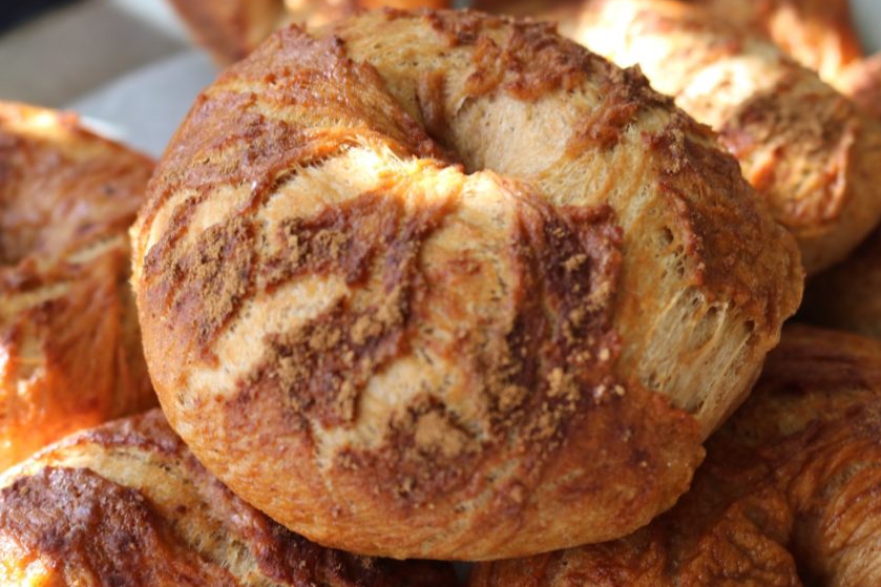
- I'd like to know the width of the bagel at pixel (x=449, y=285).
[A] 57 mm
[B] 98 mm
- [B] 98 mm
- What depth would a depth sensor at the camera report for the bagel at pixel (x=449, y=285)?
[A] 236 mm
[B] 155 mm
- [A] 236 mm
